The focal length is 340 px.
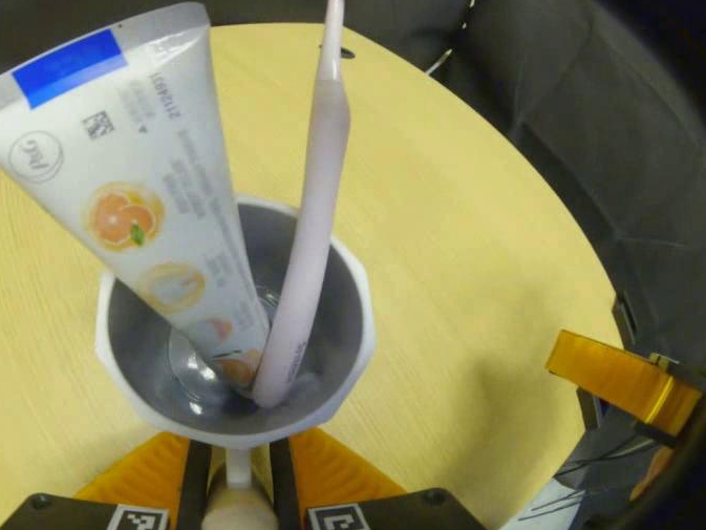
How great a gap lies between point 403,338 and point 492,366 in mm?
92

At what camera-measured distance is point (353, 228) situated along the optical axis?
25.7cm

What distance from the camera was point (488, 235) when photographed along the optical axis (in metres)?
0.315

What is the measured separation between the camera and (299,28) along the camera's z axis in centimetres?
47.4

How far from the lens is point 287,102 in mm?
321

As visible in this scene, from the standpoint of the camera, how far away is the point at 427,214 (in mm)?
298

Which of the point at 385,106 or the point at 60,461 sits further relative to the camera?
the point at 385,106

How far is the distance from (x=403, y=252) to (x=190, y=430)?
0.218 m

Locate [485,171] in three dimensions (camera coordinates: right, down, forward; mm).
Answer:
(171, -125, 373)

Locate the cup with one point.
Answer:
[205,422]

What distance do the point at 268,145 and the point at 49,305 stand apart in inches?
9.11

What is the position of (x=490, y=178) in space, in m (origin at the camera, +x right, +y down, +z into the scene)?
(0.174, -0.113, 0.368)

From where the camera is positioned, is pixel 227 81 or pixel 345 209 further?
pixel 227 81

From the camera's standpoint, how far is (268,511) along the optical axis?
67 mm

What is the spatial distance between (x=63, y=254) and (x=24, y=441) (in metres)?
0.147

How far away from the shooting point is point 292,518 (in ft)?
0.210

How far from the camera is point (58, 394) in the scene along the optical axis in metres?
0.119

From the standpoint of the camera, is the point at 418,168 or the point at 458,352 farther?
the point at 418,168
